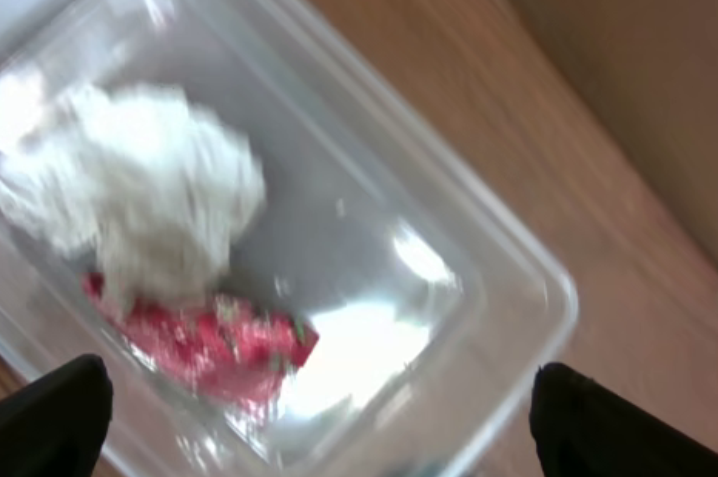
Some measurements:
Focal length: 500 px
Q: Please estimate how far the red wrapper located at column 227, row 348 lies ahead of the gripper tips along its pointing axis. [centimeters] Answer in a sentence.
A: Along the gripper's pointing direction, the red wrapper located at column 227, row 348 lies ahead of the fingertips by 14.7 cm.
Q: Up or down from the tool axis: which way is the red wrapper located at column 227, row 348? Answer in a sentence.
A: In gripper coordinates, the vertical direction toward the red wrapper located at column 227, row 348 is down.
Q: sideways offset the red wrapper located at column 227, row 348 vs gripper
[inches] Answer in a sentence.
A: The off-center distance of the red wrapper located at column 227, row 348 from the gripper centerline is 2.1 in to the left.
